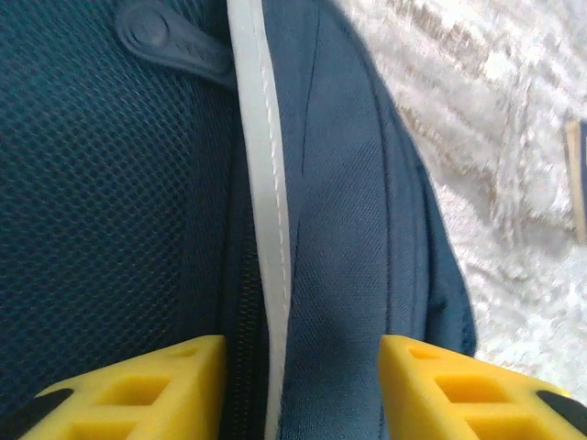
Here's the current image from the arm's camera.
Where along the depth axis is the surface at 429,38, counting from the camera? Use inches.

11.7 in

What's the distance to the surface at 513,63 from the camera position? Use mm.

353 mm

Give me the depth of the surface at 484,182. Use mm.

310 mm

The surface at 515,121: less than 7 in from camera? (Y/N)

N

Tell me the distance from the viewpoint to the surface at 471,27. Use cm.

32.8 cm

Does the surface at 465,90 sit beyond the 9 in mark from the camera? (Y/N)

Y

